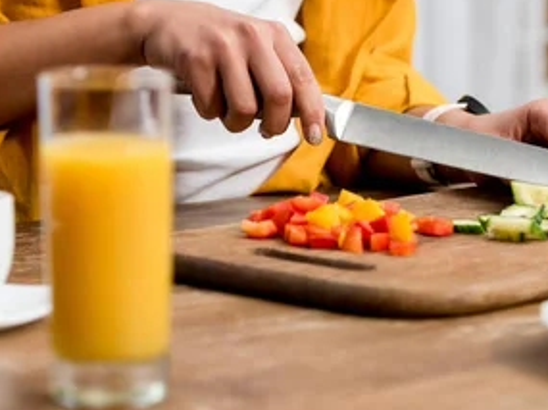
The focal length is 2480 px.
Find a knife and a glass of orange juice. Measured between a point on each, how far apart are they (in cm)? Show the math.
Knife: pixel (466, 147), depth ≈ 168.5 cm
Glass of orange juice: pixel (108, 231), depth ≈ 120.5 cm
Difference in the image plane ≈ 20.4 cm
Depth difference = 168.5 − 120.5 = 48.0 cm
Distance = √(difference in the image plane² + depth difference²) = √(20.4² + 48.0²) = 52.2 cm
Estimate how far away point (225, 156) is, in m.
1.931
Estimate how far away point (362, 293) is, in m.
1.416
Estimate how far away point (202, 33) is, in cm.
160.5
